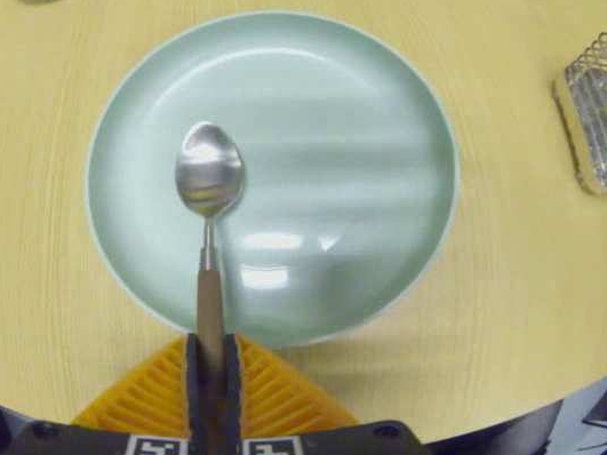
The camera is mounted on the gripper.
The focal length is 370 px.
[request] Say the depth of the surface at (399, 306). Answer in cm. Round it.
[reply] roughly 19 centimetres
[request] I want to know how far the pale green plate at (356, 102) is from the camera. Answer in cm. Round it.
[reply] roughly 21 centimetres
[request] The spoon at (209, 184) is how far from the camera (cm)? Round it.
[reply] roughly 19 centimetres
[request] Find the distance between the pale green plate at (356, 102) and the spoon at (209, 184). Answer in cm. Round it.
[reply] roughly 10 centimetres
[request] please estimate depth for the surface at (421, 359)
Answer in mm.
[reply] roughly 187 millimetres
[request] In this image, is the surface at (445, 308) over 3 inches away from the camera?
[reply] yes
